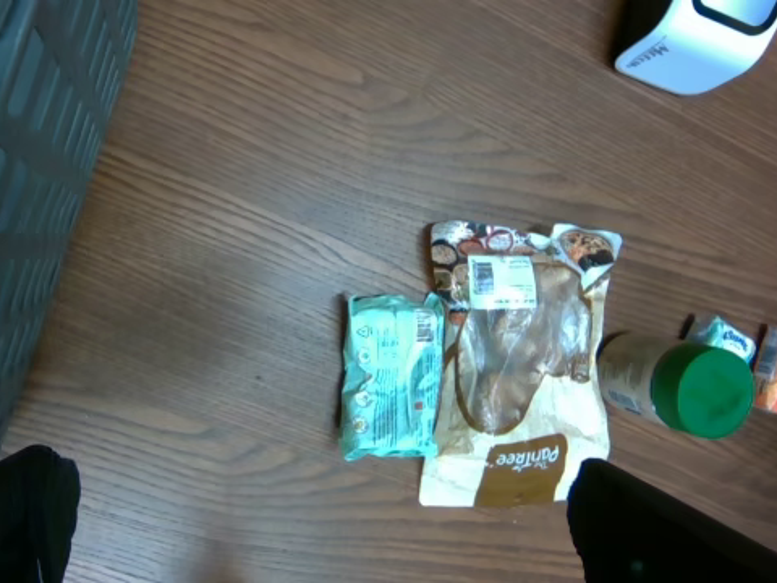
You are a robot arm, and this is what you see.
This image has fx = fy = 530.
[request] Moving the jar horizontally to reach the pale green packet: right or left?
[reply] left
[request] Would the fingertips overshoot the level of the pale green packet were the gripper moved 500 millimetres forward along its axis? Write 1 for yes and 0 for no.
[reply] 1
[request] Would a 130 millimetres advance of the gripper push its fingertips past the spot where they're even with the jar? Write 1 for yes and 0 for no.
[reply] 0
